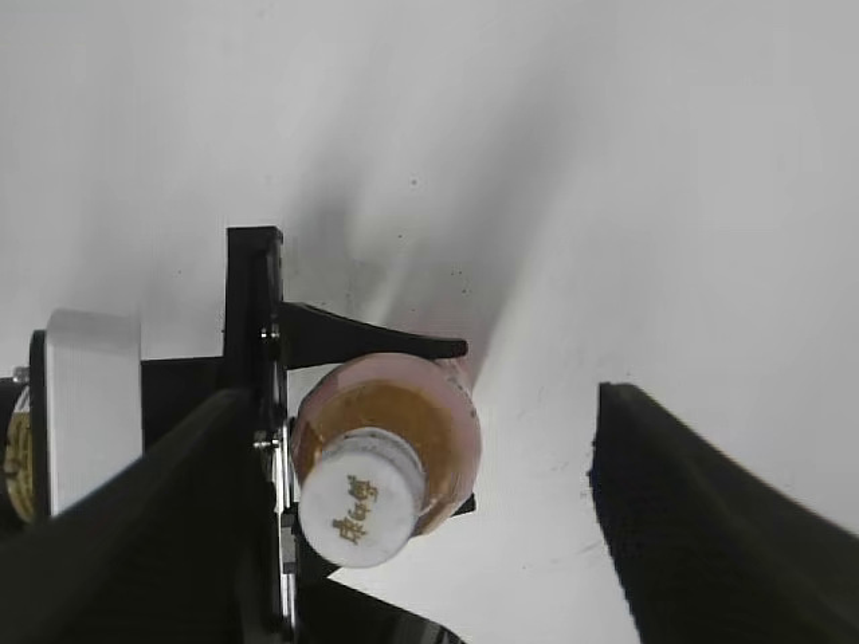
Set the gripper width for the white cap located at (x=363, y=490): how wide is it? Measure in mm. 28 millimetres.
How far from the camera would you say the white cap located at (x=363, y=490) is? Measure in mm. 157 millimetres.
